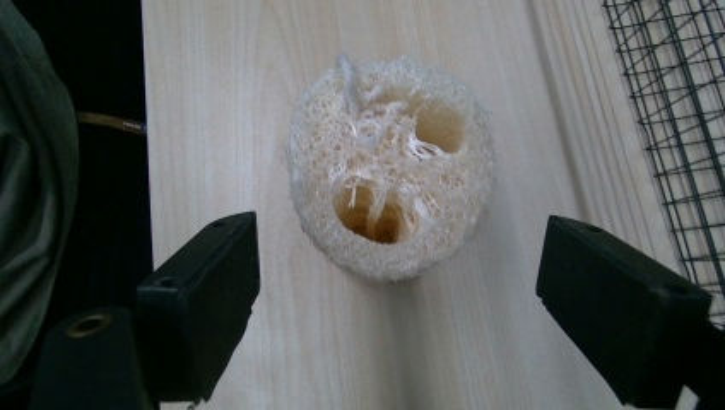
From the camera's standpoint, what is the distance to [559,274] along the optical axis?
88 millimetres

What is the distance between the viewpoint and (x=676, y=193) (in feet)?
0.573

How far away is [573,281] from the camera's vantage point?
8.3 cm

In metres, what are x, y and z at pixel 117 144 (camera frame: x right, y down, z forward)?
(-0.199, -0.049, 0.300)

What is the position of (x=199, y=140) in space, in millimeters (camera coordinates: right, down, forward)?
(-83, -33, 190)

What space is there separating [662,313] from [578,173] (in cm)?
13.3

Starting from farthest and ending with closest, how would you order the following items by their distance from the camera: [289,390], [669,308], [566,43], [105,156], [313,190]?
[105,156] → [566,43] → [289,390] → [313,190] → [669,308]

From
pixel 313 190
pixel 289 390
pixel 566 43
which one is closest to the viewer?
pixel 313 190

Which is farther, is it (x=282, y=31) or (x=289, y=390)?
(x=282, y=31)

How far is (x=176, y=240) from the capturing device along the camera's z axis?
181mm

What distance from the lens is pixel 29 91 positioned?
0.877 ft

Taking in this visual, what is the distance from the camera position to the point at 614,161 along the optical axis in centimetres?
17.9

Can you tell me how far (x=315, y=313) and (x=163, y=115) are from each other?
5.08 inches

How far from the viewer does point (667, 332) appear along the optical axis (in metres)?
0.062

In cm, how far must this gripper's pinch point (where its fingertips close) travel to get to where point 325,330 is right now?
8.2

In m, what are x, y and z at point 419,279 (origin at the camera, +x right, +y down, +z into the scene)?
(0.027, 0.035, 0.173)

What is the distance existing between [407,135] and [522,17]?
140 millimetres

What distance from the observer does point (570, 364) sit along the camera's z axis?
164 mm

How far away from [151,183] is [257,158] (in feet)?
0.181

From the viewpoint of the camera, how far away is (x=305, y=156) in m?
0.098

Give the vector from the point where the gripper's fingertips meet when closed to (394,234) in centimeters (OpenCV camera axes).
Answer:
(0.0, 0.2, -0.5)

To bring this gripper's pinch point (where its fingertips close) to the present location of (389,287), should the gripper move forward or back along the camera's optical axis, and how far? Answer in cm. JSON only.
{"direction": "forward", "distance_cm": 6.1}

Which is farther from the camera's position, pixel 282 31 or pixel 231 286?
pixel 282 31

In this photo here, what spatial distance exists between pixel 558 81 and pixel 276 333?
186 mm

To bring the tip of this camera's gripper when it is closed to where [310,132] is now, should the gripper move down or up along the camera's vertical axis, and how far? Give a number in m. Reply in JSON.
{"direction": "up", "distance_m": 0.026}

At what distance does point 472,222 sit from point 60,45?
34.8 cm

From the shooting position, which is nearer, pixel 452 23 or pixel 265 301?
pixel 265 301
